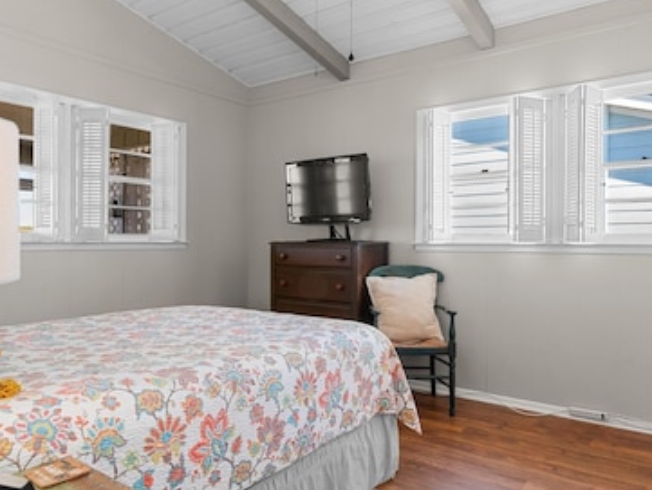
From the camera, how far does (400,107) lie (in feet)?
14.8

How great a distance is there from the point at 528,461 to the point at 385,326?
1.35 metres

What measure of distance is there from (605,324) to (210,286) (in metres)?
3.31

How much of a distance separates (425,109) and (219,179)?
2051 millimetres

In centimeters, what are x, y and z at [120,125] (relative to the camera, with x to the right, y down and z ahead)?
(-167, -96, 450)

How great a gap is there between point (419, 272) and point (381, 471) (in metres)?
1.93

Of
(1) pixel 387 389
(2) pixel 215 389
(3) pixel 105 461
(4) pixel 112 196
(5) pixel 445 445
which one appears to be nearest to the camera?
(3) pixel 105 461

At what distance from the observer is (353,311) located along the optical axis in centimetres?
417

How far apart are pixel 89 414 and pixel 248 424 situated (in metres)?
0.56

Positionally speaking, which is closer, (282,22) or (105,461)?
(105,461)

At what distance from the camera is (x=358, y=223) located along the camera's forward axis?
184 inches

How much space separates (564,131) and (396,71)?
144 centimetres

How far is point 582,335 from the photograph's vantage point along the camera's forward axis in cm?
364

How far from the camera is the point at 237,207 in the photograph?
5426mm

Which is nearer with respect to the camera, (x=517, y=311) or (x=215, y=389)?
(x=215, y=389)

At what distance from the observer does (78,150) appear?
415cm

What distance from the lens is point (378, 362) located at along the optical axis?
8.23 feet

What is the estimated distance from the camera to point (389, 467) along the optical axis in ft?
8.56

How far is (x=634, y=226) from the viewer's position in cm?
351

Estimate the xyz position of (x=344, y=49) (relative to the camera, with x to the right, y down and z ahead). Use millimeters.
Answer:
(153, -1641, 4694)

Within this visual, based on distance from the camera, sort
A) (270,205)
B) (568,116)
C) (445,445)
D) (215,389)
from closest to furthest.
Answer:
1. (215,389)
2. (445,445)
3. (568,116)
4. (270,205)

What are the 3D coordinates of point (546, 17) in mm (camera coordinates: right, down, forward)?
(1509, -1553, 3807)

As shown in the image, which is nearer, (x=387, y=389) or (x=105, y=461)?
(x=105, y=461)
